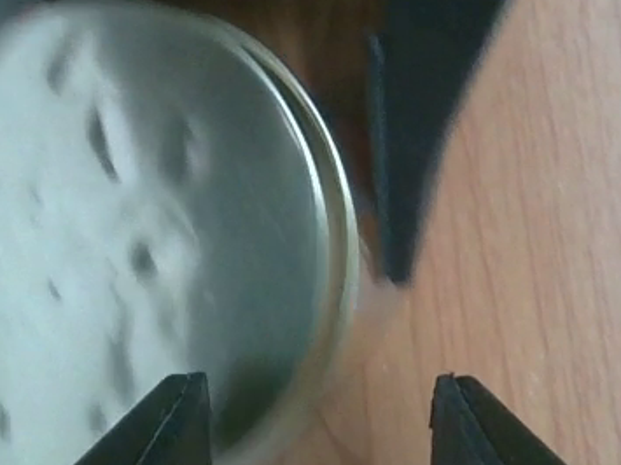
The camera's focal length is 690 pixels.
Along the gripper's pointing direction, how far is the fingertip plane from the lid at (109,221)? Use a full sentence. The forward offset of the lid at (109,221) from the gripper's fingertips along the approach axis is 1.0 in.
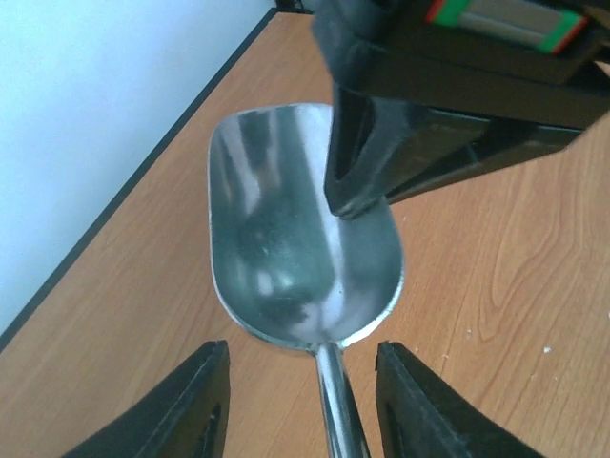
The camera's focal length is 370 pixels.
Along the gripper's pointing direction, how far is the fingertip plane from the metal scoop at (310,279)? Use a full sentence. The forward offset of the metal scoop at (310,279) from the gripper's fingertips along the approach axis is 1.8 in.
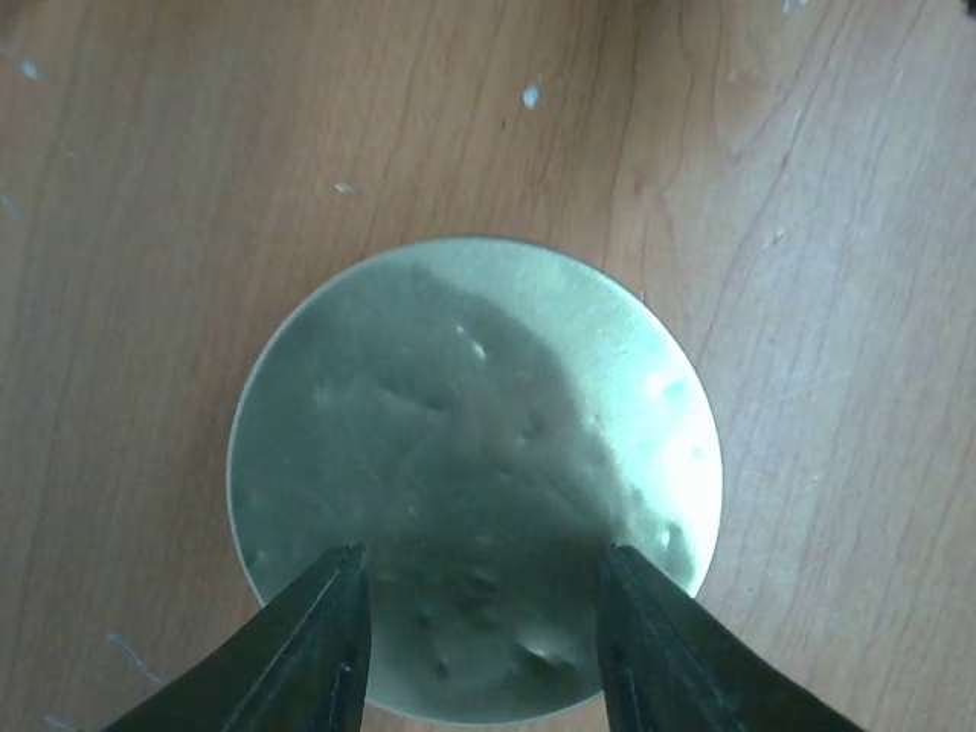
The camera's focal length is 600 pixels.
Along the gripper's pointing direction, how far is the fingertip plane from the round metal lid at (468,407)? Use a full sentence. The forward offset of the round metal lid at (468,407) from the gripper's fingertips along the approach axis is 0.5 in.
